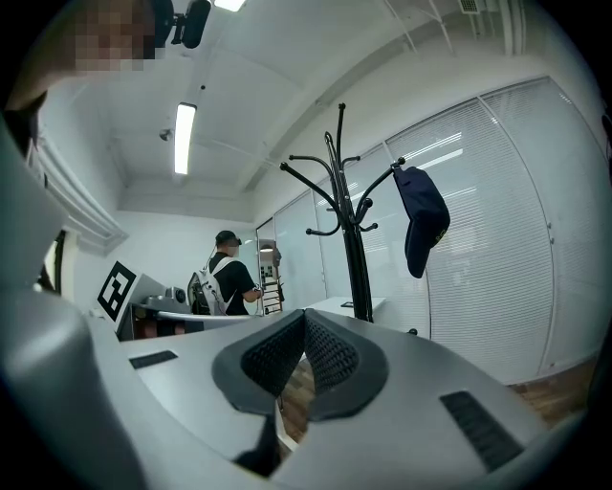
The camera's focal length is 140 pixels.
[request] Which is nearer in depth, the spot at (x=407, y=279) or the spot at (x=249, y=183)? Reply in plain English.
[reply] The spot at (x=407, y=279) and the spot at (x=249, y=183) differ in depth, and the closer of them is the spot at (x=407, y=279).
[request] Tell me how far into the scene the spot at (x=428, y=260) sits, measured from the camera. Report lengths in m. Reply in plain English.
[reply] The picture puts the spot at (x=428, y=260) at a depth of 0.918m.
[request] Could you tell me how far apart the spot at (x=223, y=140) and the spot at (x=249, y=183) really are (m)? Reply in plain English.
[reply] distance from the spot at (x=223, y=140) to the spot at (x=249, y=183) is roughly 1.224m
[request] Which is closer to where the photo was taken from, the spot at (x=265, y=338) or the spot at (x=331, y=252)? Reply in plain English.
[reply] Of the spot at (x=265, y=338) and the spot at (x=331, y=252), nearest the camera position is the spot at (x=265, y=338).
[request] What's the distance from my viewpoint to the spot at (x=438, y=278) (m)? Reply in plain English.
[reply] Seen from the camera, the spot at (x=438, y=278) lies at a depth of 0.854m.
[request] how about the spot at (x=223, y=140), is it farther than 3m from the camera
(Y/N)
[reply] N
